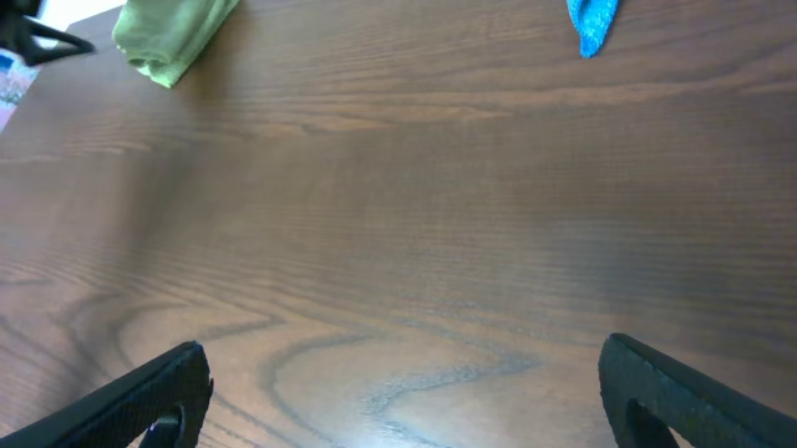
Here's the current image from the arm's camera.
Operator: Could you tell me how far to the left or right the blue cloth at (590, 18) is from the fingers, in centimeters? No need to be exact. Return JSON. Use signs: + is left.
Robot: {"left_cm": -14}
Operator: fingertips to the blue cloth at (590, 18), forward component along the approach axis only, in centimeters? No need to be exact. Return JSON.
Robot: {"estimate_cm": 26}
